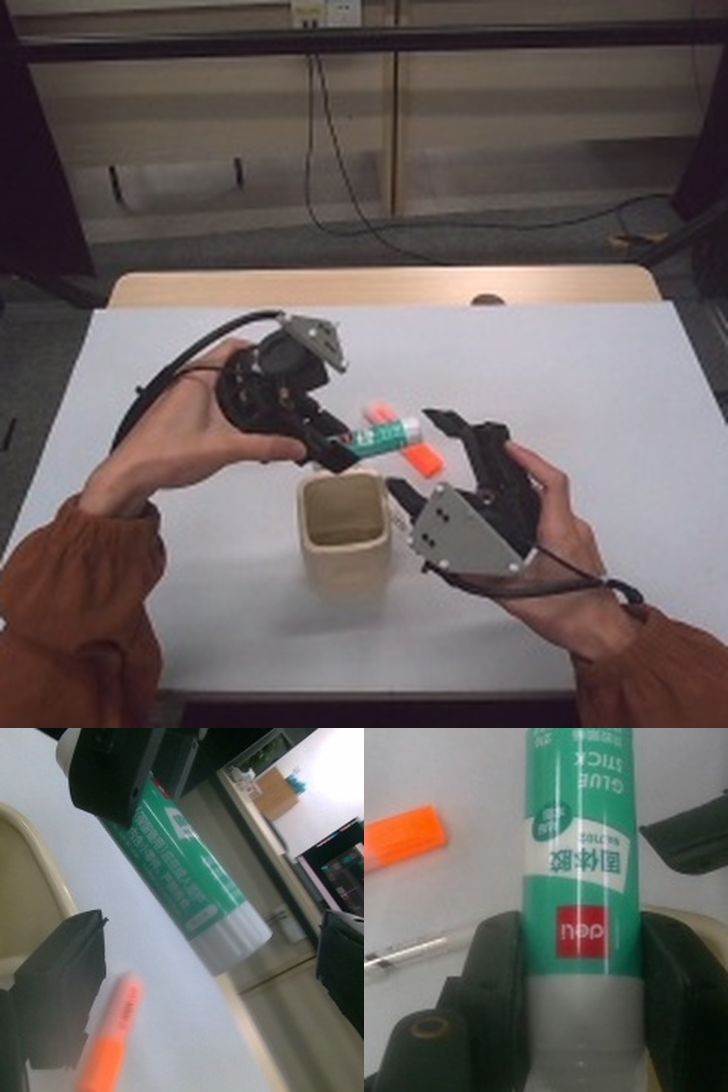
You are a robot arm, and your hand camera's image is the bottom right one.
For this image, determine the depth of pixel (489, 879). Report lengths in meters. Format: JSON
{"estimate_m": 0.275}
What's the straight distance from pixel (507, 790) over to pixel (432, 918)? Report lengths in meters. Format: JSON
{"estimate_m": 0.093}
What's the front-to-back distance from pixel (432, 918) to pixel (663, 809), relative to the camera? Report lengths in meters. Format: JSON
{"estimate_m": 0.041}
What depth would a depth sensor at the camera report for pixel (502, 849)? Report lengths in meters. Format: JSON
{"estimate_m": 0.282}
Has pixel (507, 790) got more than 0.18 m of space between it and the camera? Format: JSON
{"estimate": true}
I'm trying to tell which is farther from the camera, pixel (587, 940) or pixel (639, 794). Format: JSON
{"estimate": "pixel (639, 794)"}
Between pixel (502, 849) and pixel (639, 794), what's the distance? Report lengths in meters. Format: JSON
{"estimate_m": 0.097}
